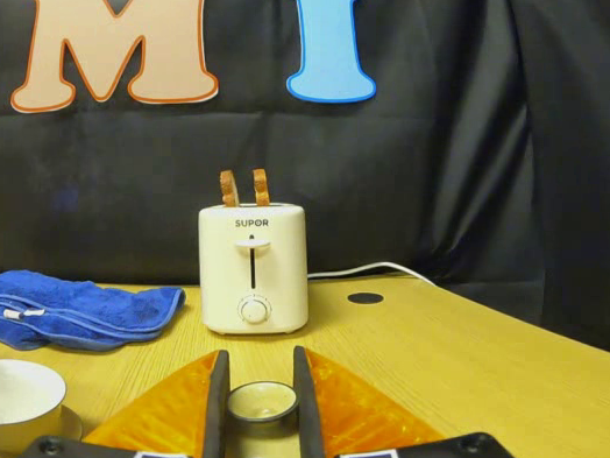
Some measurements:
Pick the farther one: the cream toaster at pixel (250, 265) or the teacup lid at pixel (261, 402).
the cream toaster
